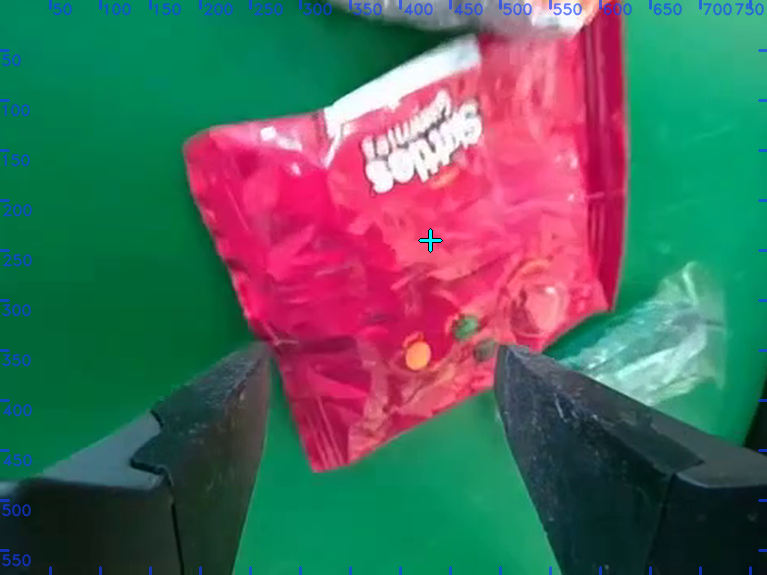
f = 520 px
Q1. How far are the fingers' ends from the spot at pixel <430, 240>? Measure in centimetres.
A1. Around 2.8 centimetres

